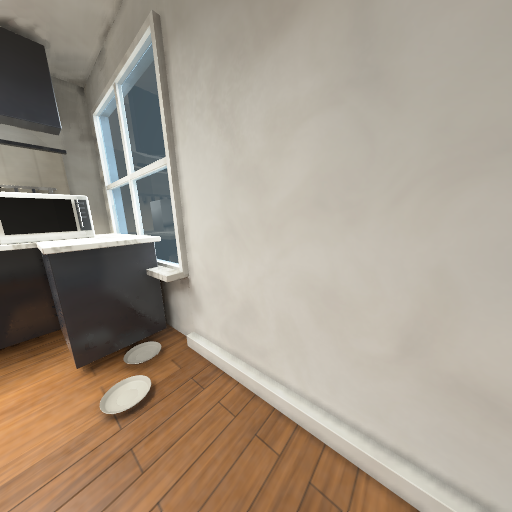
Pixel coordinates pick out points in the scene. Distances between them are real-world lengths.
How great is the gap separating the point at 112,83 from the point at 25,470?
8.691 ft

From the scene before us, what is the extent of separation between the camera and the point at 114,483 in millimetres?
790

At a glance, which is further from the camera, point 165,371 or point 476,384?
point 165,371

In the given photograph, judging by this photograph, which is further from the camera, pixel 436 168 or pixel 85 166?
pixel 85 166

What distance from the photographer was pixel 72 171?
7.808ft

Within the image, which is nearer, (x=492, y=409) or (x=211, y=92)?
(x=492, y=409)

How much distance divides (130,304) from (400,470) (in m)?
1.819

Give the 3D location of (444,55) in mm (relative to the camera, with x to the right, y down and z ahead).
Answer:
(497, -529, 510)

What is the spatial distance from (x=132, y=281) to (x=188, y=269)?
0.473 meters

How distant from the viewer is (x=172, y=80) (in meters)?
1.254

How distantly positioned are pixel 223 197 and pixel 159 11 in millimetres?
1267

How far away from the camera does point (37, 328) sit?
5.774ft

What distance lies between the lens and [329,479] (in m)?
0.776

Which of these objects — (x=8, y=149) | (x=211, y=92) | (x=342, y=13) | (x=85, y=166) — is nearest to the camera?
(x=342, y=13)

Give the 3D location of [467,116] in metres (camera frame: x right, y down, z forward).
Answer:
(0.551, -0.363, 0.503)

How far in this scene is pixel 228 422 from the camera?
1.008m

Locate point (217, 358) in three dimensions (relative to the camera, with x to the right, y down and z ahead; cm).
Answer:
(-27.2, 72.4, 136.5)

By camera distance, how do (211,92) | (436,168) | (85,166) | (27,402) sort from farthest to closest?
(85,166) > (27,402) > (211,92) > (436,168)

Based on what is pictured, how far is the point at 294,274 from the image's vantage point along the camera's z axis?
0.922m

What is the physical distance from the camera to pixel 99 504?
0.733 metres

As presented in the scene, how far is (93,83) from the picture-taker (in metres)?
2.154

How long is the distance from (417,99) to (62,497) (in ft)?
6.116

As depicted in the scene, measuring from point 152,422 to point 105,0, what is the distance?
291.3 cm
